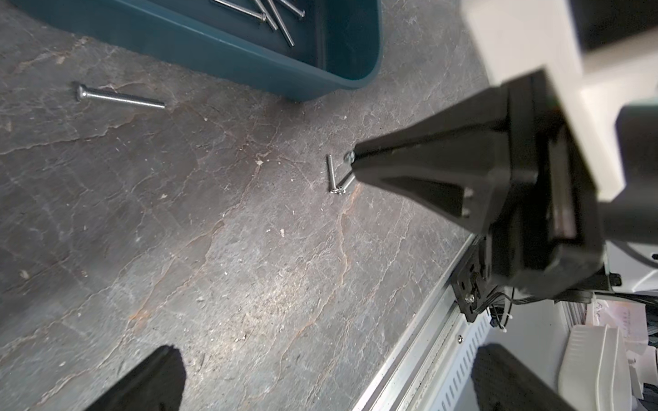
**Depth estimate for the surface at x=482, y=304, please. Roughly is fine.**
That's 17 inches.

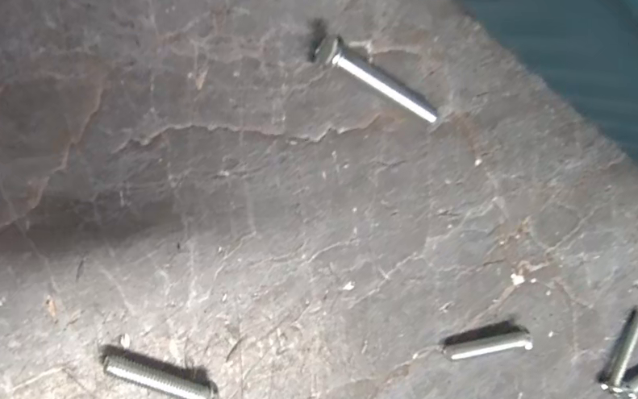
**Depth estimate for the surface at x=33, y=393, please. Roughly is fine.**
That's 5 inches.

